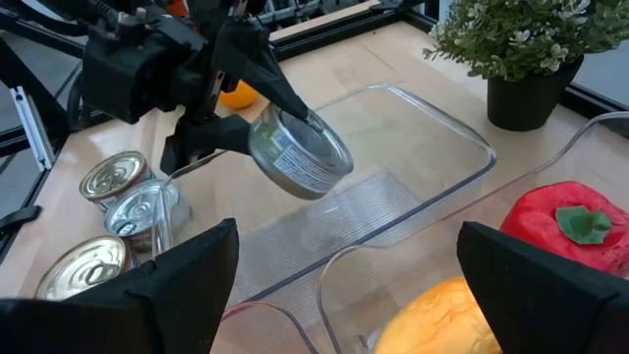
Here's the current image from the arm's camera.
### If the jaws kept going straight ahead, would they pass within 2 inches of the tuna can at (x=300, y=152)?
Yes.

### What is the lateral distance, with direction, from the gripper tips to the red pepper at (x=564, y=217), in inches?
Close to 5.7 inches to the right.

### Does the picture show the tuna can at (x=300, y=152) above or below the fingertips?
The tuna can at (x=300, y=152) appears above the fingertips in the picture.

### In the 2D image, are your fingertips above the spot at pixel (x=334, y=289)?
Yes.

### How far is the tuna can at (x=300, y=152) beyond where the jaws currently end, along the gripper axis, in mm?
115 millimeters in the pointing direction.

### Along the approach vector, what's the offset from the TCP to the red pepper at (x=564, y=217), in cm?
8.2 centimeters ahead.

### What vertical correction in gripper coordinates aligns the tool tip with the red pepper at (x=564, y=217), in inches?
Move the gripper 1.4 inches down.

